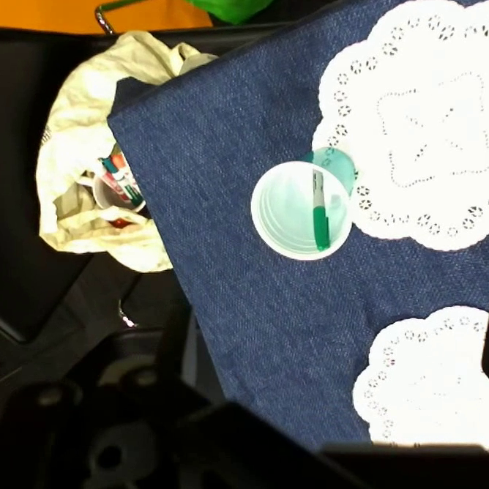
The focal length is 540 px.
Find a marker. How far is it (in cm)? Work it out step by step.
Location: (319, 208)
Opposite edges: (316, 171), (323, 251)
Size in pixels = sqrt((323 - 316)**2 + (251 - 171)**2) = 80 px
True size ~ 7.9 cm
Depth = focal length * true size / size in pixels = 540 * 7.9 / 80 = 53.3 cm
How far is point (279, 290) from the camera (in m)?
0.682
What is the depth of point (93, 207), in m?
0.879
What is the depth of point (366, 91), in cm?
54.5
